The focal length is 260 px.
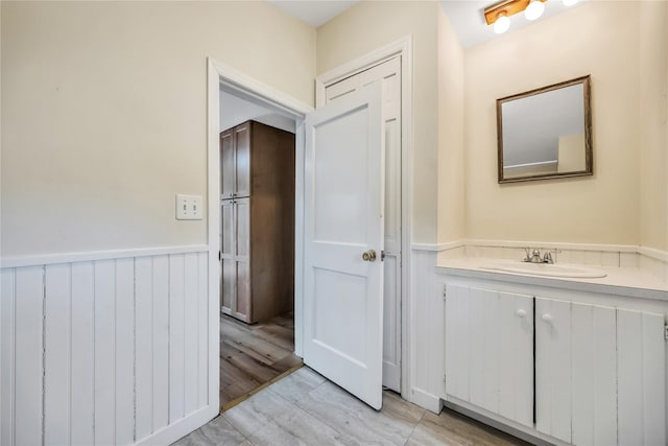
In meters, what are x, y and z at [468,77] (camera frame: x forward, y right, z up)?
(1.89, 0.98, 1.06)

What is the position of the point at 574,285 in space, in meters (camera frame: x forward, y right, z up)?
(1.12, 1.04, -0.27)

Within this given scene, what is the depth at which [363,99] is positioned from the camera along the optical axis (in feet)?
5.02

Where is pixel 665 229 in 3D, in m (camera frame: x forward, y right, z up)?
(1.11, 1.42, -0.03)

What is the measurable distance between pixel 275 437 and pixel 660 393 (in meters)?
1.63

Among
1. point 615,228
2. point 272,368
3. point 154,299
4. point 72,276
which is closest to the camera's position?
point 72,276

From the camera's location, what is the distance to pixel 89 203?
3.39 feet

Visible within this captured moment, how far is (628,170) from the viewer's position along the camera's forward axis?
1.41 m

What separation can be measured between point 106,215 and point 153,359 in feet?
2.26

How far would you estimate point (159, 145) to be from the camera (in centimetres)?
121

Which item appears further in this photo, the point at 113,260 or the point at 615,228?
the point at 615,228

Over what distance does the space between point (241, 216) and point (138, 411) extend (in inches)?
74.9

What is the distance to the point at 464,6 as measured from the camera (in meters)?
1.52

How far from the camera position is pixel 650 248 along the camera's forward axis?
1.25 metres

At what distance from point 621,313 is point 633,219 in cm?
71

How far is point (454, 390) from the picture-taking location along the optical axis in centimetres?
140

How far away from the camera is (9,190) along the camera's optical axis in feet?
2.90

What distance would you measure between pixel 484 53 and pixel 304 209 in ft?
5.54

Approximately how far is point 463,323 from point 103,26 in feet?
7.00

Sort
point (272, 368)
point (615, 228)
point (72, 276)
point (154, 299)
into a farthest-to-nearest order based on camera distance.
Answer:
point (272, 368) > point (615, 228) > point (154, 299) > point (72, 276)

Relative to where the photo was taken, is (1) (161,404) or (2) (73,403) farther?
(1) (161,404)

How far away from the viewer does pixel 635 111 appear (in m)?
1.39
